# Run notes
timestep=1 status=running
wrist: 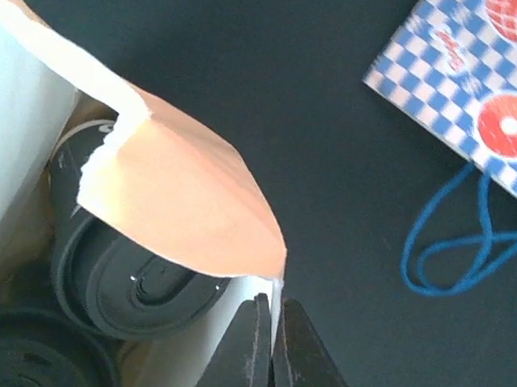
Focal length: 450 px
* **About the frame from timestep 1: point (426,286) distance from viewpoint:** 342 millimeters
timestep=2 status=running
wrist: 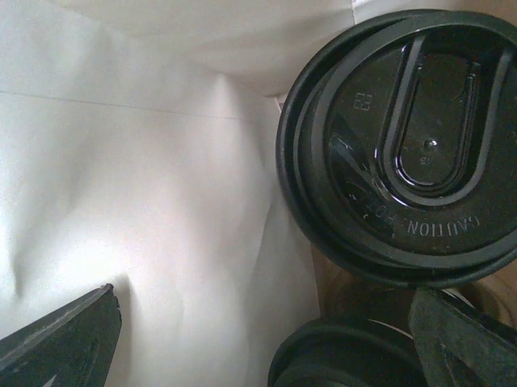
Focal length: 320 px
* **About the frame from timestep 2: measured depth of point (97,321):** 83 millimeters
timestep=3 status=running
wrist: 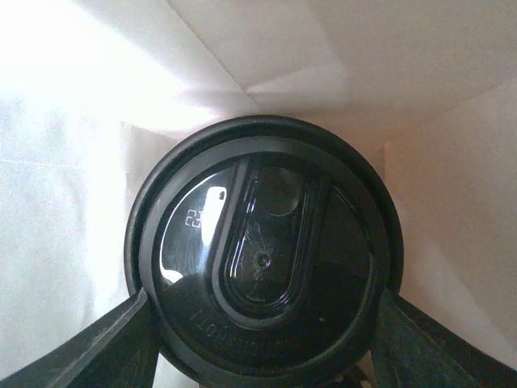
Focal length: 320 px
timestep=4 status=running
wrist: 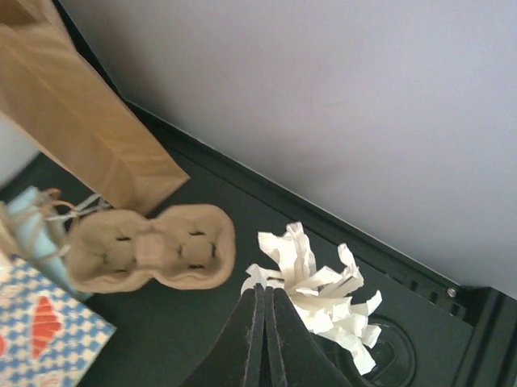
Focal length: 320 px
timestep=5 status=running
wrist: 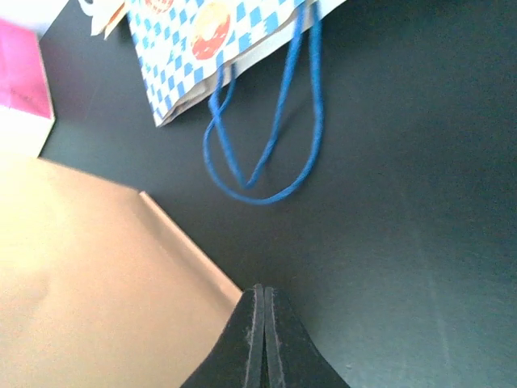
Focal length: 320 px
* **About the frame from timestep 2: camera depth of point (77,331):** 74 millimeters
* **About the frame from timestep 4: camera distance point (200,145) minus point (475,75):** 377 millimeters
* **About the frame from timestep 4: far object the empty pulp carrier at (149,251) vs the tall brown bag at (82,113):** the empty pulp carrier
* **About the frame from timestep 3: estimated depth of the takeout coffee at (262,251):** 101 millimeters
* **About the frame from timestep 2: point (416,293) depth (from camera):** 90 millimeters
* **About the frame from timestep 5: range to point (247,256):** 219 millimeters
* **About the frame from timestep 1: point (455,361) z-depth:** 348 millimeters
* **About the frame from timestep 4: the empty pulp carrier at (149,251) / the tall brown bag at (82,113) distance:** 179 millimeters
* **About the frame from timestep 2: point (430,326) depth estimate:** 83 millimeters
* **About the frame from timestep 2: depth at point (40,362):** 63 millimeters
